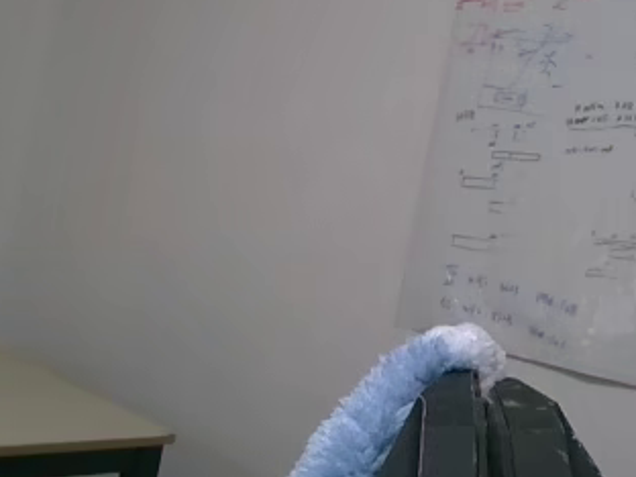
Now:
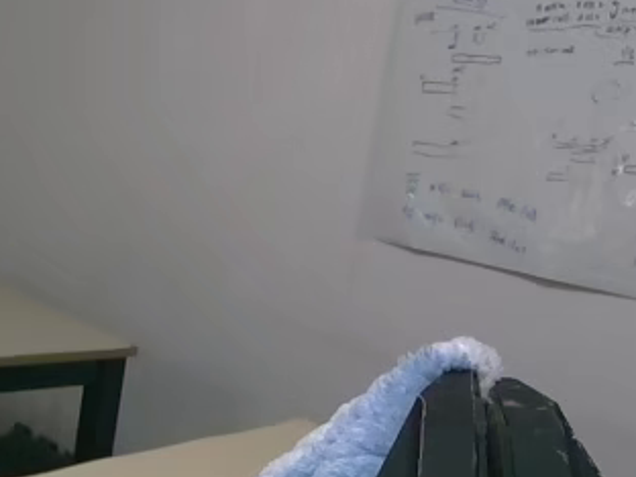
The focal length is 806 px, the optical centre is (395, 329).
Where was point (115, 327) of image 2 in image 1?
[154, 413]
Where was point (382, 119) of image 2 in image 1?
[421, 212]
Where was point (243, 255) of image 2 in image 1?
[281, 342]
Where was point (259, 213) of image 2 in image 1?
[298, 301]
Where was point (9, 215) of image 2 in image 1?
[52, 296]
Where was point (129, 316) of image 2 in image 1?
[165, 400]
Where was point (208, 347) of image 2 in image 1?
[243, 433]
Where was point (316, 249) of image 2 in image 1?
[354, 338]
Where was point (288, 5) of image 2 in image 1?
[331, 101]
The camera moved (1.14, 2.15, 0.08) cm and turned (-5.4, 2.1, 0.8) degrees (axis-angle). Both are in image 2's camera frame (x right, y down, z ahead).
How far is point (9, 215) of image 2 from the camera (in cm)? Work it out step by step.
In image 1: (52, 296)
Lens distortion: small
With the camera's turn undone = (52, 296) rotated by (5.4, -2.1, -0.8) degrees = (13, 223)
Disparity in y = 223 − 215 = 8 px, too small to triangulate
Depth ≈ 162.7 cm
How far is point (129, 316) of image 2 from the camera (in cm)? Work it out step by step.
In image 1: (165, 400)
Lens distortion: small
With the camera's turn undone = (165, 400) rotated by (5.4, -2.1, -0.8) degrees = (134, 328)
Disparity in y = 328 − 316 = 12 px
Pixels from centre = 328 − 329 = -1 px
Depth = (focal length × move down − pixels from centre × move ahead) / disparity = (806 × 2.15 − (-1) × 0.08) / 12 = (1732.9 − (-0.08)) / 12 = 1732.98 / 12 = 144.4 cm
